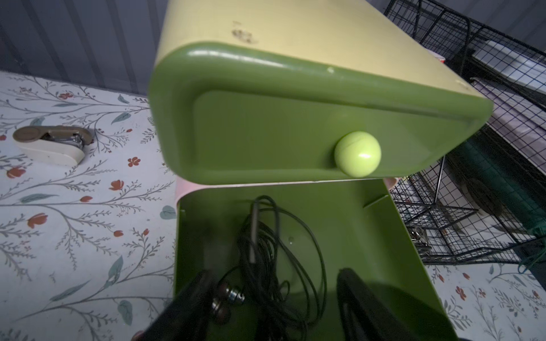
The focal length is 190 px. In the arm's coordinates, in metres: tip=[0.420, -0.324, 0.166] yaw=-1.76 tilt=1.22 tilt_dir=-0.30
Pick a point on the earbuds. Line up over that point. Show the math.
Earbuds: pixel (227, 298)
Going straight down, the gripper lands at: (248, 304)
Gap right in the image: about -0.017 m
Gap up in the image: about 0.002 m
Image right, in the arm's axes = (cos(yaw), sin(yaw)) = (cos(-1.76), sin(-1.76)) = (-0.188, -0.982)
Image up, in the arm's axes = (-sin(yaw), cos(yaw)) = (0.982, -0.188)
Move = gap right * image right + gap up * image up = -0.017 * (-0.188, -0.982) + 0.002 * (0.982, -0.188) = (0.005, 0.016) m
Goal = tip + move = (0.420, -0.324) + (0.005, 0.016) = (0.425, -0.308) m
Distance to move = sqrt(0.005^2 + 0.016^2) = 0.017 m
Lined up to begin with (within 0.02 m)? 0.017 < 0.02, so yes
